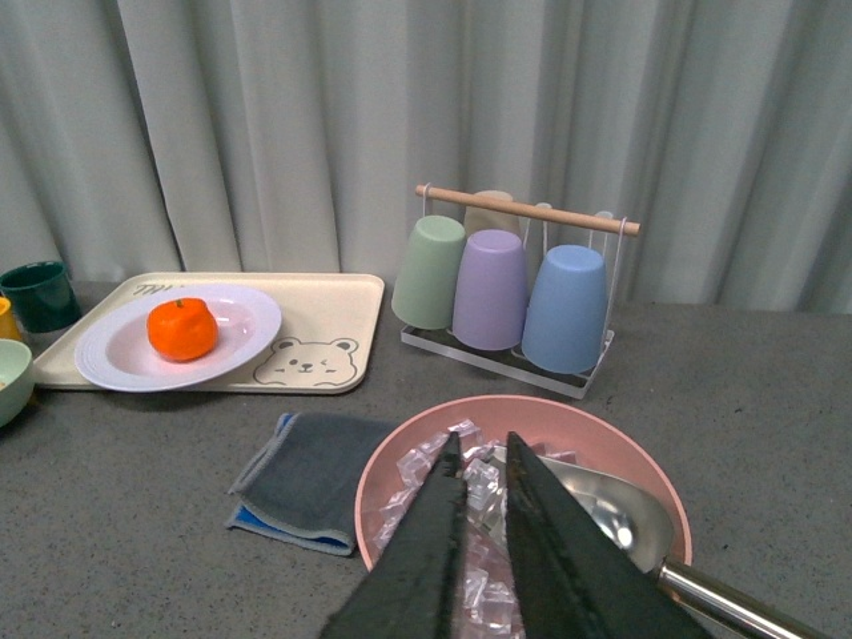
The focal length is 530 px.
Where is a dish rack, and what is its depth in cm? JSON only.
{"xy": [510, 362], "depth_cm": 59.4}
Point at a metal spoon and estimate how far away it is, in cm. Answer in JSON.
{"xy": [629, 513], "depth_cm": 31.7}
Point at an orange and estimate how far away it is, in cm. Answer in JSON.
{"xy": [181, 325], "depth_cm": 58.8}
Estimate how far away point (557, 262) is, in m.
0.480
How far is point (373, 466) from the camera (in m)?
0.348
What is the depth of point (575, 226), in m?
0.589
